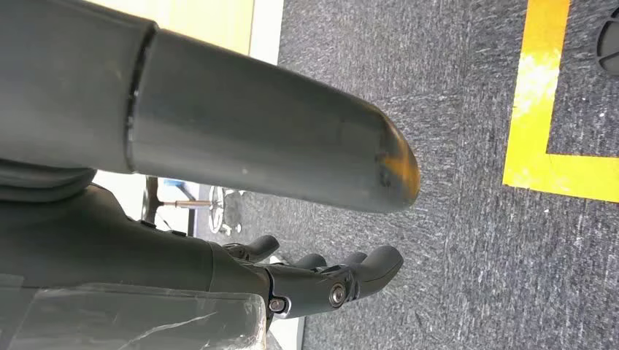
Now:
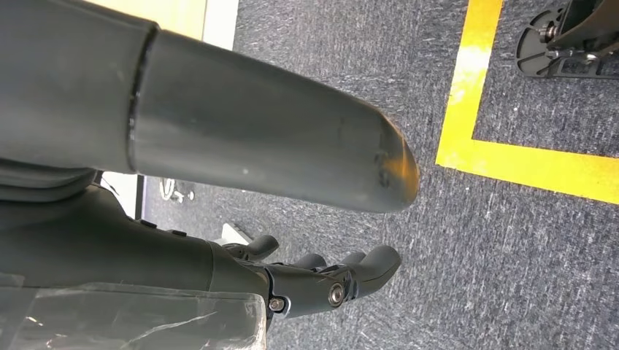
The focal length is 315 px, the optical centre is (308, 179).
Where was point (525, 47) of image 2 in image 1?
[607, 43]
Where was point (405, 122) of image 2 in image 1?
[462, 141]
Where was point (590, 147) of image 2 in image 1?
out of view
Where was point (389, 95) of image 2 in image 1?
[441, 114]
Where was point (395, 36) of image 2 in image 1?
[443, 51]
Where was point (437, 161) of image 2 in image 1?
[505, 181]
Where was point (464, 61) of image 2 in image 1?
[528, 68]
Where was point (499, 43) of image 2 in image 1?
[571, 43]
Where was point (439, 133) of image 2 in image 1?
[503, 149]
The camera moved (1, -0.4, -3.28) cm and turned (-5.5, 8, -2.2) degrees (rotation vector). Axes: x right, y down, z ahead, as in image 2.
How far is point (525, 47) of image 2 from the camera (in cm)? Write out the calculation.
Same point in image 1: (607, 43)
Lens distortion: small
Corrected for the turn = (607, 43) rotated by (5.5, -8, 2.2) degrees = (548, 34)
Parallax in x = 548 - 525 = 23 px
Pixels from centre = 548 - 308 = 240 px
Depth = (focal length * move right - pixels from centre * move ahead) / parallax = (315 * 1 - 240 * (-3.28)) / 23 = (315 - (-787.2)) / 23 = 1102.2 / 23 = 47.9 cm
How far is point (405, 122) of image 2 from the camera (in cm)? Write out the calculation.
Same point in image 1: (462, 141)
Lens distortion: small
Corrected for the turn = (462, 141) rotated by (5.5, -8, 2.2) degrees = (414, 118)
Parallax in x = 414 - 405 = 9 px, too small to triangulate
Estimated depth: about 65.9 cm
